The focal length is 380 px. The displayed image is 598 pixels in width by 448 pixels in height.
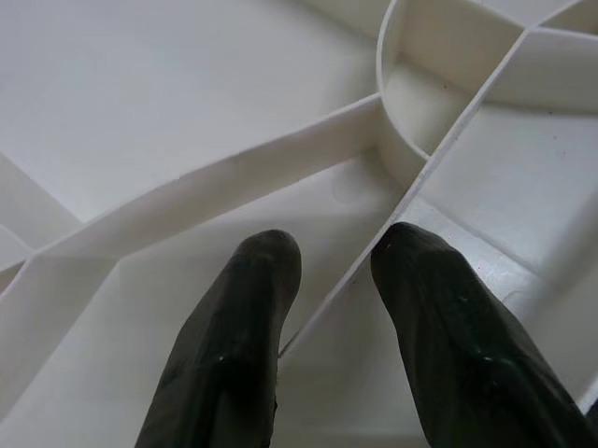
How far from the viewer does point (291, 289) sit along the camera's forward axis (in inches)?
3.48

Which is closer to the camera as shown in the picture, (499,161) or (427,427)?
(427,427)

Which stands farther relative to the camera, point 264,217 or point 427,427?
point 264,217

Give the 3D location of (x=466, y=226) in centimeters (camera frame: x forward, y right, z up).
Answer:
(11.6, 4.9, -0.1)

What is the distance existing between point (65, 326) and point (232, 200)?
2.76 inches

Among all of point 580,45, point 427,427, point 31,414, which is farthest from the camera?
point 31,414

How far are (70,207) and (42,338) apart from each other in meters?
0.05

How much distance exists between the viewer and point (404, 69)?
0.434ft

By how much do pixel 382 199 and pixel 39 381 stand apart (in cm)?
12.9

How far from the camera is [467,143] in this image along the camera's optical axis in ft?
0.41

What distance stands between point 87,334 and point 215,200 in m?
0.06

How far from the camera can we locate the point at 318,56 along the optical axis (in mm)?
141

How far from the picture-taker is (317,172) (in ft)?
0.42

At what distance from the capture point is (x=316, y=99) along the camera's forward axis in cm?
13.4

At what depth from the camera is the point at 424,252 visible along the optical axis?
0.243ft

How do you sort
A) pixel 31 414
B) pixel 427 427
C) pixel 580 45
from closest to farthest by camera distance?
pixel 427 427 → pixel 580 45 → pixel 31 414

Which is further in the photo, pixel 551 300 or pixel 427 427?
pixel 551 300

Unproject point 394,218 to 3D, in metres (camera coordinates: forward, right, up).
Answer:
(0.107, 0.025, 0.001)

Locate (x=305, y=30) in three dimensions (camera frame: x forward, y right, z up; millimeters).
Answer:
(146, 0, 75)

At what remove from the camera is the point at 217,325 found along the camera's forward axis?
6.2 cm

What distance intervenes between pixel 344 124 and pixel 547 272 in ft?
0.24

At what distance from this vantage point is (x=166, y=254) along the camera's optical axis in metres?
0.13

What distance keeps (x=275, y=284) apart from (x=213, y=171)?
0.177 ft
